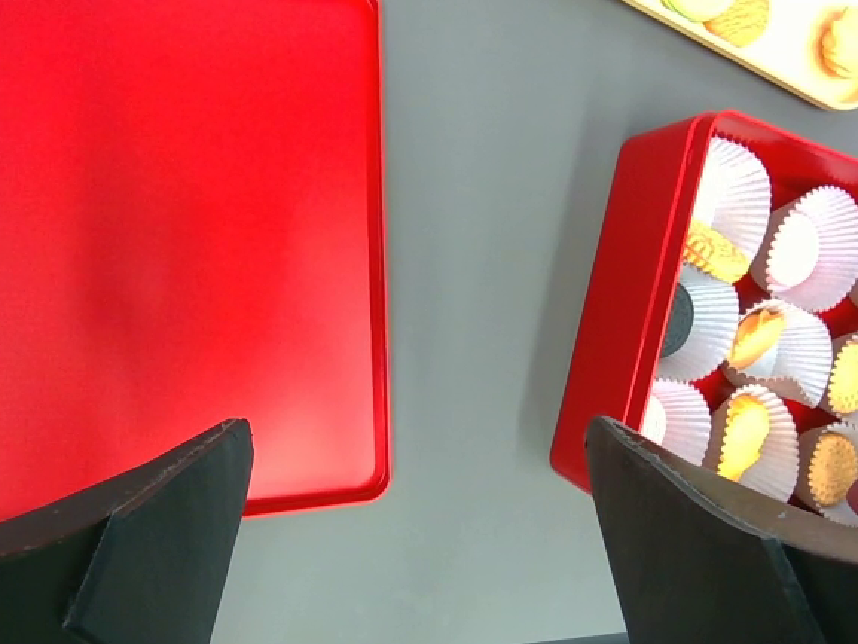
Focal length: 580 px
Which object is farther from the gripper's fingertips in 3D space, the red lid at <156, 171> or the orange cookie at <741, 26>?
the orange cookie

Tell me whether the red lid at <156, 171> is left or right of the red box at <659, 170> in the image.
left

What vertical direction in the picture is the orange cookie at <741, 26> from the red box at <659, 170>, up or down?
up

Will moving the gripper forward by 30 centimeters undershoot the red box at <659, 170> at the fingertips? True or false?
false

